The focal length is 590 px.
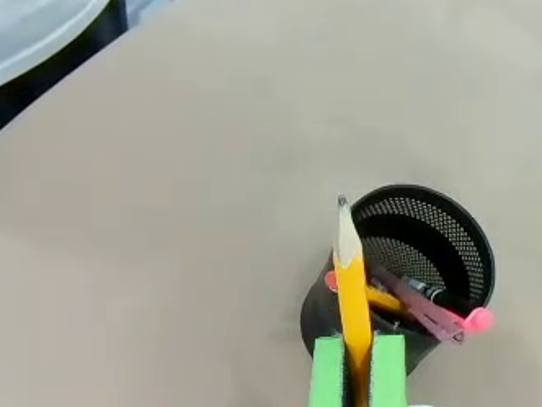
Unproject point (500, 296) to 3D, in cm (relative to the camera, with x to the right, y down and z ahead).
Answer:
(15.8, 6.5, 38.7)

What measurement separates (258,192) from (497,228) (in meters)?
0.18

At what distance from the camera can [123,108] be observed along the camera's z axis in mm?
427

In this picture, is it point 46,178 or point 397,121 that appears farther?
point 397,121

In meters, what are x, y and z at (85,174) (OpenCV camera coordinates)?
(-0.128, -0.020, 0.394)

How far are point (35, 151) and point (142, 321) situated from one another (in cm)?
14.8

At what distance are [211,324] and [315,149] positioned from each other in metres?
0.15

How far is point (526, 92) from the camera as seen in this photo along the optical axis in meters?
0.50

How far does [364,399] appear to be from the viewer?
5.43 inches

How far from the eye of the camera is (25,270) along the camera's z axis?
35.4 cm

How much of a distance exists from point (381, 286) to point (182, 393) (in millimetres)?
134

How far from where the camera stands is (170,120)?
0.43 metres

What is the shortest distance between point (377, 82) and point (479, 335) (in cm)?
22.1

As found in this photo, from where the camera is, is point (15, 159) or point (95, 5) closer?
point (15, 159)

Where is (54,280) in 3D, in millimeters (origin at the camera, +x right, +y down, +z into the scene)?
(-136, 47, 353)

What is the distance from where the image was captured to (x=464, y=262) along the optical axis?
0.30 meters

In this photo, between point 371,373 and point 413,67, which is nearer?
point 371,373

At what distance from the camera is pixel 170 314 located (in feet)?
1.16

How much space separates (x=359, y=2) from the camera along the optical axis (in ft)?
1.73

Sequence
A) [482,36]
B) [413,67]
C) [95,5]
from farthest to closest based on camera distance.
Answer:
[95,5] → [482,36] → [413,67]

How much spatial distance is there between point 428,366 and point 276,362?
0.10m

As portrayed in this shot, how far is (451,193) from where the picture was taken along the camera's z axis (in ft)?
1.40

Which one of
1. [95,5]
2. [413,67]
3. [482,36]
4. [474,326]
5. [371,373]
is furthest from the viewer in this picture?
[95,5]
